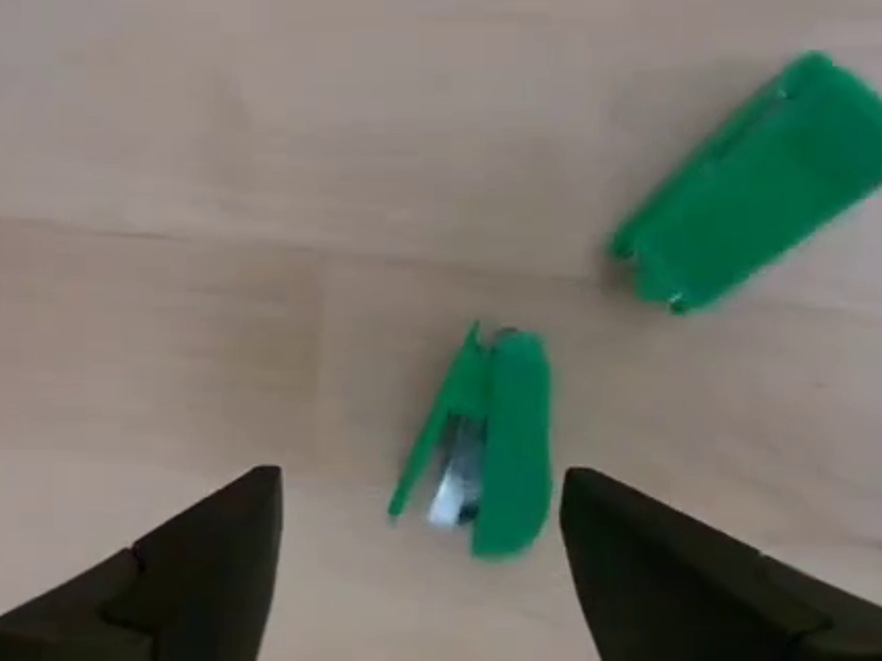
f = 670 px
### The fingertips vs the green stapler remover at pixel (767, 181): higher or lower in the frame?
The fingertips are lower in the frame.

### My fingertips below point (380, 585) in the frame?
Nope.

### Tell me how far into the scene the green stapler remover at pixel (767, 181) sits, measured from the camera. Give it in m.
It's 0.103 m away.

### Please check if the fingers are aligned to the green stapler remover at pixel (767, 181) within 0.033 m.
Nope.

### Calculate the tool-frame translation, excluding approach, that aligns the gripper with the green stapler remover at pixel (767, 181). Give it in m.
You'd move 0.053 m to the right and 0.049 m up.

